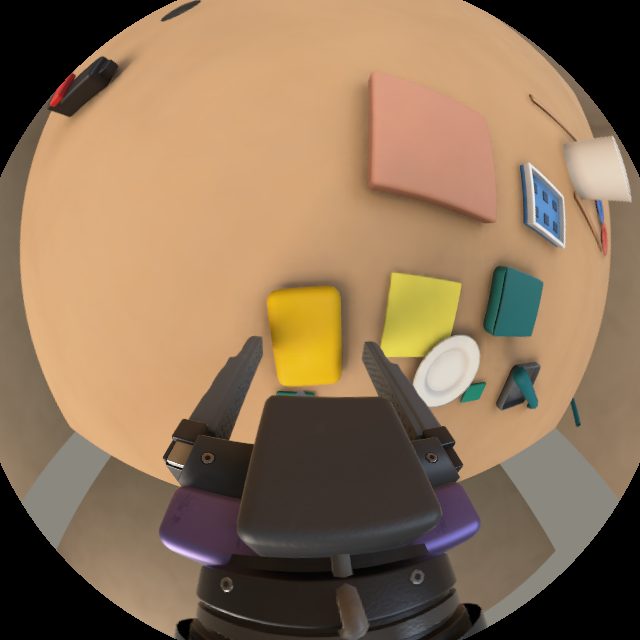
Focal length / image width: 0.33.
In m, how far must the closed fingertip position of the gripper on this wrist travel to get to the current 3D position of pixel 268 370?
0.06

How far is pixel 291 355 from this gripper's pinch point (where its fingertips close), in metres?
0.02

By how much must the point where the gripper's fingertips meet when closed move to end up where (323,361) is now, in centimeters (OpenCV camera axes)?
(0.8, 1.2, 0.8)

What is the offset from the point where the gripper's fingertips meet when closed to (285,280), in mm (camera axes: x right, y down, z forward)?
(-24, -56, 7)

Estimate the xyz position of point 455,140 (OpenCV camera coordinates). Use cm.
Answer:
(12.6, -16.7, 11.6)

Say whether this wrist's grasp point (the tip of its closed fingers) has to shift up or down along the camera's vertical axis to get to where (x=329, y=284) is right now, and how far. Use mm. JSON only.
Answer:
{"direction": "up", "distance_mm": 53}

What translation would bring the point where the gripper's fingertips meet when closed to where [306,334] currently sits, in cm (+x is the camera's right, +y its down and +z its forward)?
(-0.5, -1.1, 0.0)

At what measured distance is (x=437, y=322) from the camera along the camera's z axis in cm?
18.9

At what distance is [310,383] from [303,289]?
0.08 m

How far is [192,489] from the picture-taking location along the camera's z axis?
3.4 centimetres

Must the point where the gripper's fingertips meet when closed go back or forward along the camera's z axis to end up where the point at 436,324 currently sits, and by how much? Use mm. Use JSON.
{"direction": "forward", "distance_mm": 23}

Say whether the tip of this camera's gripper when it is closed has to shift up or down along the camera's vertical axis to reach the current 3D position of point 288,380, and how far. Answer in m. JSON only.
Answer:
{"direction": "down", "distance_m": 0.030}

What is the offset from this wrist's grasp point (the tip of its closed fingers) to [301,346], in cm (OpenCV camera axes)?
(-1.0, -0.1, 0.3)

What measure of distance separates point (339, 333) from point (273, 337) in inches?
2.13

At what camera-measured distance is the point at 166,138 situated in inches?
4.63

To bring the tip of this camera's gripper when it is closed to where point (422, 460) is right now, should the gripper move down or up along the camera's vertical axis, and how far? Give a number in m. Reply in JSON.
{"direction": "down", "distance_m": 0.020}

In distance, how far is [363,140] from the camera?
0.450 feet

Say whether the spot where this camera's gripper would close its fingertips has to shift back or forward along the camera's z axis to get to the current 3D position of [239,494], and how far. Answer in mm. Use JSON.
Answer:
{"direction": "back", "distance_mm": 130}

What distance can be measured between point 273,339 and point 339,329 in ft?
0.18

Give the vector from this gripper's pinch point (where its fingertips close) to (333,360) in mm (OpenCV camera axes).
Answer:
(17, 11, 9)
